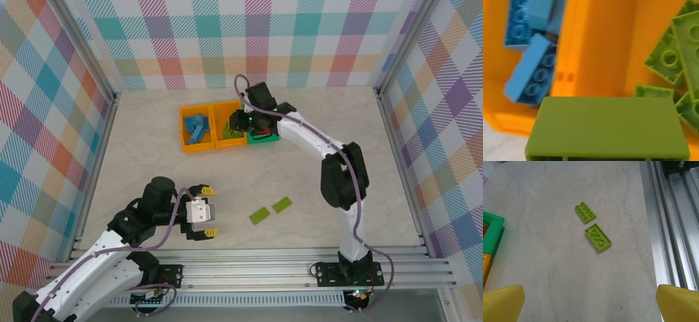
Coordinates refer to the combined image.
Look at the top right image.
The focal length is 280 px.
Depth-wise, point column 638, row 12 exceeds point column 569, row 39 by 5.8 centimeters.
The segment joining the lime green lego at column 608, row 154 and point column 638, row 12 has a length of 22.3 centimeters.
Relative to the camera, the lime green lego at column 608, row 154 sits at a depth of 5.3 centimeters.
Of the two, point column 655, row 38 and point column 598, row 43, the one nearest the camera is point column 598, row 43.
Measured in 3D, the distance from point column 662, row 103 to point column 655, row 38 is 18.9 centimeters.
